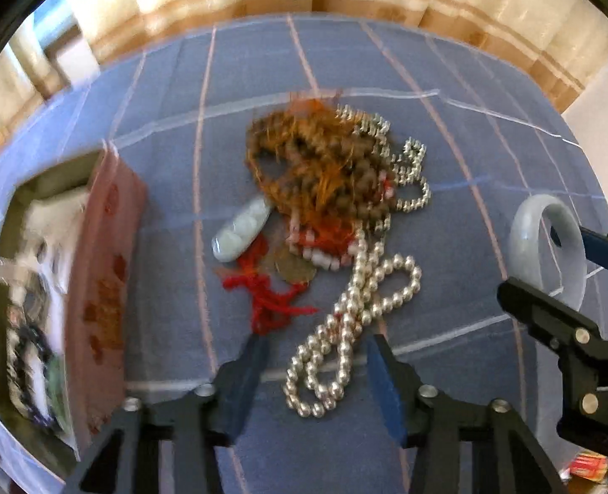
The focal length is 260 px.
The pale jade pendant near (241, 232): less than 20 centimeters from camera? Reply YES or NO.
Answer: YES.
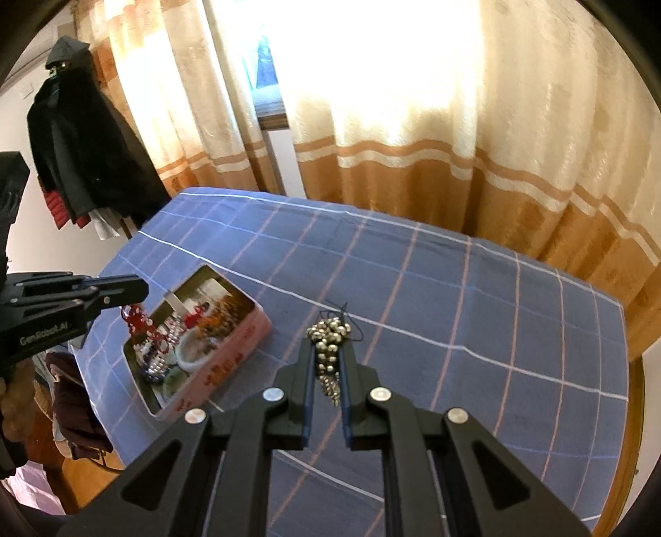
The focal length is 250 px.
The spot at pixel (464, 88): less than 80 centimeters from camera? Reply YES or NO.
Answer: YES.
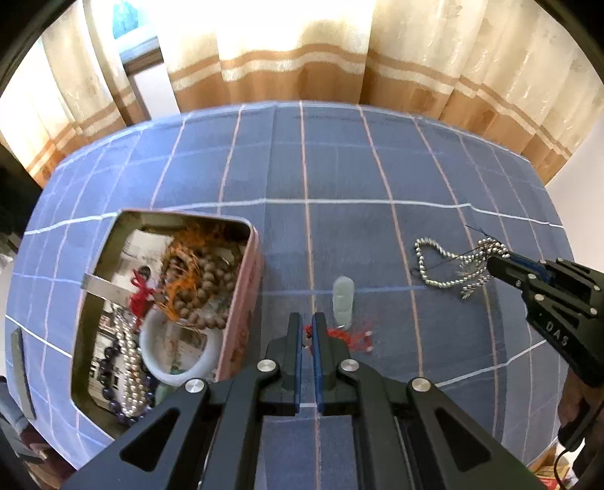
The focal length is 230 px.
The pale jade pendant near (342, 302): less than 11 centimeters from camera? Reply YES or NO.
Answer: NO.
